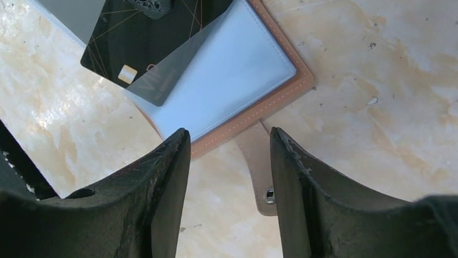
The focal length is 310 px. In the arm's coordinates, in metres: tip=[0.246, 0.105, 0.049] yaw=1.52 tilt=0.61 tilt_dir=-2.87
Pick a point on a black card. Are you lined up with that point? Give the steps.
Black card: pixel (134, 40)
Spot straight below the gripper: (241, 115)
Offset right in the picture ≈ -0.059 m
Offset up in the picture ≈ 0.041 m
Picture right, in the arm's axes = (cos(yaw), sin(yaw)) = (cos(1.52), sin(1.52)) = (0.051, 0.999)
Picture up, in the arm's axes = (-sin(yaw), cos(yaw)) = (-0.999, 0.051)
Move = offset right × picture right + offset up × picture up = -0.059 × (0.051, 0.999) + 0.041 × (-0.999, 0.051) = (-0.044, -0.057) m
Goal = tip + move = (0.246, 0.105) + (-0.044, -0.057) = (0.202, 0.048) m
Length of the move = √((-0.044)² + (-0.057)²) = 0.072 m
Lined up (within 0.02 m)? 0.072 ≥ 0.02, so no
